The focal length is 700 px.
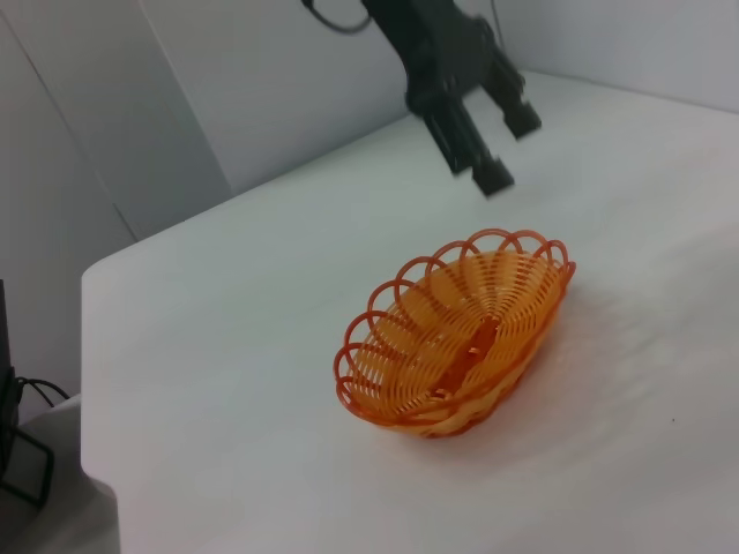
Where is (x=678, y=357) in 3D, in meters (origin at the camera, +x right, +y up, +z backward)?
(0.164, -0.043, -0.385)

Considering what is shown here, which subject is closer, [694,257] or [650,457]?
[650,457]

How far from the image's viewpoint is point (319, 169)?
859 millimetres

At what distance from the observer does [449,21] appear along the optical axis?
1.234ft

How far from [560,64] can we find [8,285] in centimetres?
91.0

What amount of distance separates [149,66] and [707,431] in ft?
3.147

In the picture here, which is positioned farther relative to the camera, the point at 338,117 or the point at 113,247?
the point at 113,247

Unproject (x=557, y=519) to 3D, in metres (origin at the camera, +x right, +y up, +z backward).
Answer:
(0.083, -0.111, -0.325)

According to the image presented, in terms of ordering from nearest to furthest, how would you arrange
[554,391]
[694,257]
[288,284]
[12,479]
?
[554,391]
[694,257]
[288,284]
[12,479]

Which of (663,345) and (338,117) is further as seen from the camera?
(338,117)

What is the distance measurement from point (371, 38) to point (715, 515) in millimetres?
695

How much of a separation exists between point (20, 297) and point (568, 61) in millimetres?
919

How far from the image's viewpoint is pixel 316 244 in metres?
0.675

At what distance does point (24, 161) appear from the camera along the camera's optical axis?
1075 millimetres

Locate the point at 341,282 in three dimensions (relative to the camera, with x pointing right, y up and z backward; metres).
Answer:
(-0.031, -0.003, -0.592)

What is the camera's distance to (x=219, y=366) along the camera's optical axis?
21.39 inches

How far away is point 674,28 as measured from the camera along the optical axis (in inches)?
24.25

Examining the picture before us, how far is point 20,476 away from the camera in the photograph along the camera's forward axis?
2.639 ft

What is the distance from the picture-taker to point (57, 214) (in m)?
1.125

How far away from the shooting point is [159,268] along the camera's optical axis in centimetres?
76.0

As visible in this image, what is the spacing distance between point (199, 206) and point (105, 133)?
0.597ft

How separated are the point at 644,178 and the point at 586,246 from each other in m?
0.100

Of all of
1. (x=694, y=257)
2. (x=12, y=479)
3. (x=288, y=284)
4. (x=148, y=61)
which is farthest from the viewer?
(x=148, y=61)
